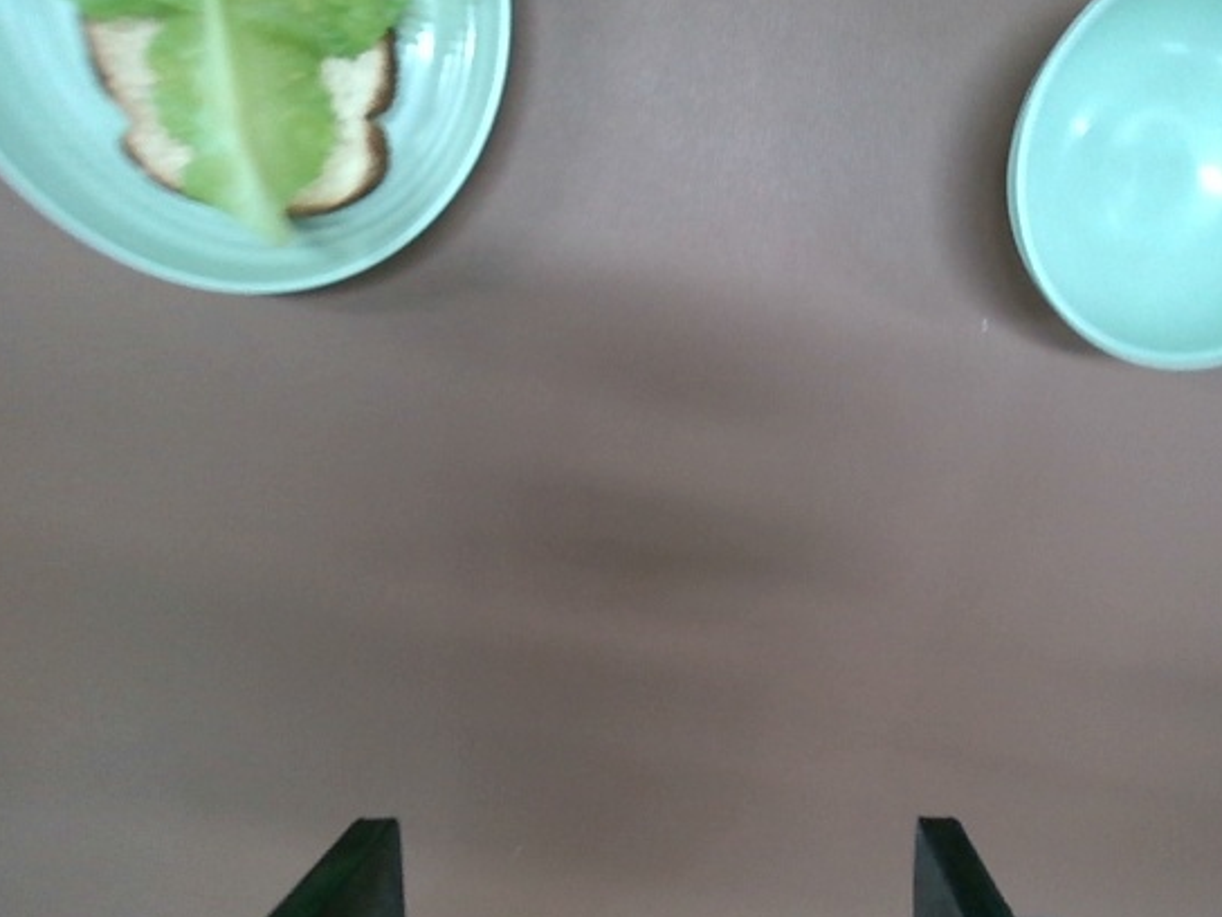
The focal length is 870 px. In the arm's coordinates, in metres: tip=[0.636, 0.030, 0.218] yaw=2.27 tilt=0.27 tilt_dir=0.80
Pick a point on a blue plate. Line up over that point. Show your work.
Blue plate: at (57, 129)
Spot straight below the gripper: (674, 473)
Offset right in the picture ≈ -0.217 m
Offset up in the picture ≈ 0.140 m
Picture right, in the arm's axes = (cos(yaw), sin(yaw)) = (cos(2.27), sin(2.27)) = (-0.644, 0.765)
Picture up, in the arm's axes = (-sin(yaw), cos(yaw)) = (-0.765, -0.644)
Move = offset right × picture right + offset up × picture up = -0.217 × (-0.644, 0.765) + 0.140 × (-0.765, -0.644) = (0.033, -0.256) m
New position = tip + move = (0.636, 0.030) + (0.033, -0.256) = (0.669, -0.226) m
Distance to move = √(0.033² + (-0.256)²) = 0.258 m
Lined up already (within 0.02 m)? 0.258 ≥ 0.02, so no
